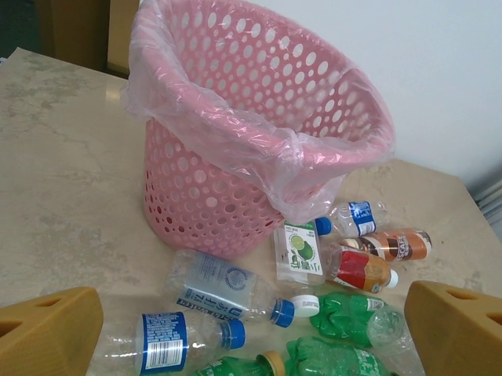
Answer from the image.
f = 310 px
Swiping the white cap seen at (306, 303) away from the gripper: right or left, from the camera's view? right
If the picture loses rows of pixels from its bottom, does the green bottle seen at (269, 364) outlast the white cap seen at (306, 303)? no
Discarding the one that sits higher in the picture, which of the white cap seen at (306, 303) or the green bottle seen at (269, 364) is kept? the green bottle
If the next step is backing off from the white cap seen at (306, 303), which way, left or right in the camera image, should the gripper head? left
